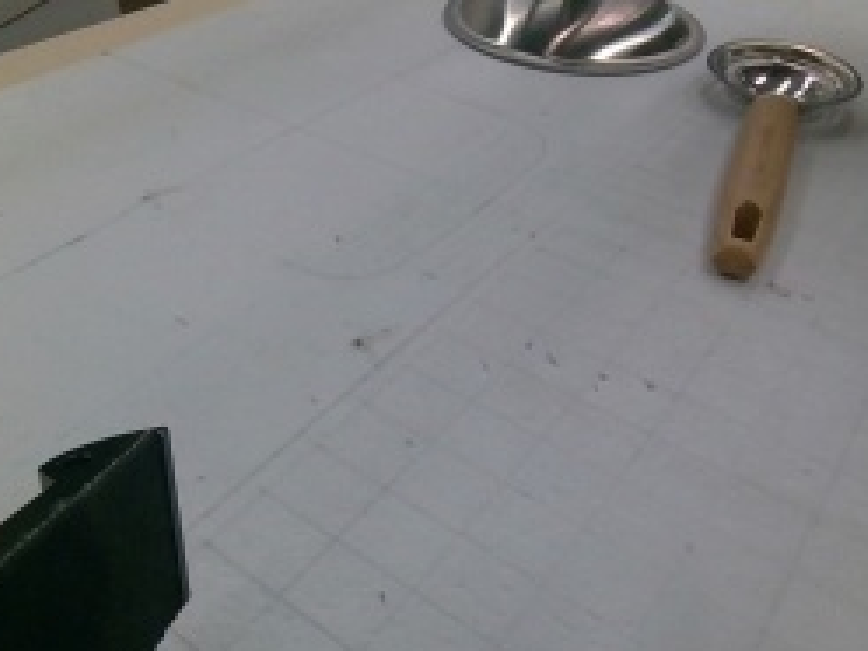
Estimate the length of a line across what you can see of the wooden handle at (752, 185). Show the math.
Actual span ≈ 2.2 cm
Opposite edges: (727, 180), (782, 193)
Span in the image = √((782 - 727)² + (193 - 180)²) = 57 px
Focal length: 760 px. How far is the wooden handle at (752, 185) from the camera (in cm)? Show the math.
Distance = focal length × actual span / span in the image = 760 × 2.2 / 57 = 29.3 cm
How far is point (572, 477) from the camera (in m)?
0.202
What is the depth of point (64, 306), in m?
0.243
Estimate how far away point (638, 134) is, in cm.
35.8
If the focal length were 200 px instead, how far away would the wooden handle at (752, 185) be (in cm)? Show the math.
Distance = focal length × actual span / span in the image = 200 × 2.2 / 57 = 7.7 cm
